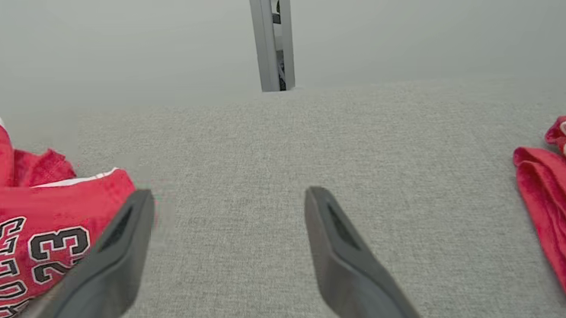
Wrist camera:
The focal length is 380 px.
What's the range from the camera to the spot at <27, 217>? Report lengths in inches.
8

How far is the spot at <491, 62> from where the picture was taken? Report lengths in inches.
26

Depth estimate for the spot at <514, 178>, please. Report lengths in inches.
10

How far away does the spot at <558, 275> sit from the point where this was shot? Report lengths in inches.
8

In this picture, how far from the camera is the spot at <340, 51>? Report lengths in inches.
26

How far does the camera sit from the spot at <95, 294>? Report lengths in inches.
3

Is the separation between the spot at <179, 199> and the camera under 4 inches?
No

Could you work out the distance between the spot at <27, 217> and the spot at <95, 294>? Report lengths in inches.
7

